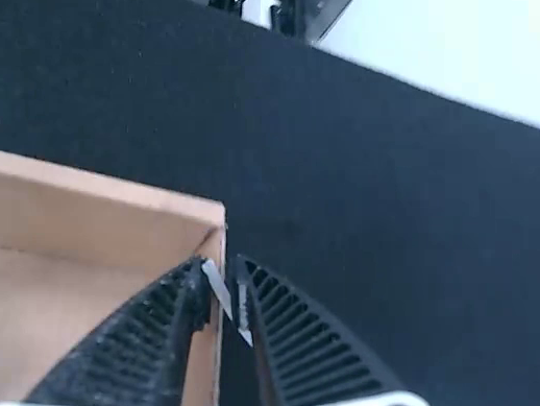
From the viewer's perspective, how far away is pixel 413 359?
19.8cm

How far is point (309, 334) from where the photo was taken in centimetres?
10.1

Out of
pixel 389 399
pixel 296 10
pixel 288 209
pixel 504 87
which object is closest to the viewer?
pixel 389 399

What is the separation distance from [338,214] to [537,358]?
0.117m

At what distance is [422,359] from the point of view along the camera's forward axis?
200 mm

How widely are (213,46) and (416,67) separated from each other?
0.325 metres

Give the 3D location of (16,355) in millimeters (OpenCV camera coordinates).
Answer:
(-73, 44, 136)

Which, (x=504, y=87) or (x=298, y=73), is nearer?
(x=298, y=73)

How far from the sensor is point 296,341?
99 millimetres

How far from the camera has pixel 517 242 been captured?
0.805 ft

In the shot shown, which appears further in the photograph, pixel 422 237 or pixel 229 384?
pixel 422 237

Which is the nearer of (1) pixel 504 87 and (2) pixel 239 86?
(2) pixel 239 86

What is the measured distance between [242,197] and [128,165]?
4.4 cm

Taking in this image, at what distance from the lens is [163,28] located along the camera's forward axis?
19.3 cm

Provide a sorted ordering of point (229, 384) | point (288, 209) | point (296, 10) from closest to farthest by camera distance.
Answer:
point (229, 384) < point (288, 209) < point (296, 10)

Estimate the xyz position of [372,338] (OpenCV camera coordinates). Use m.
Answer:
(0.041, 0.054, 0.192)

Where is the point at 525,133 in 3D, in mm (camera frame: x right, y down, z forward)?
(144, -39, 272)

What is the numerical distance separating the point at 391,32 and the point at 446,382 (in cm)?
39.5

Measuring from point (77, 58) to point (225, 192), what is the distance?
7.4cm

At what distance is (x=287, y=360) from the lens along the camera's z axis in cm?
9.4

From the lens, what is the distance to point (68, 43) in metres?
0.174

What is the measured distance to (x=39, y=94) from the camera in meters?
0.163

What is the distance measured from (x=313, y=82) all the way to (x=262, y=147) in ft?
0.148
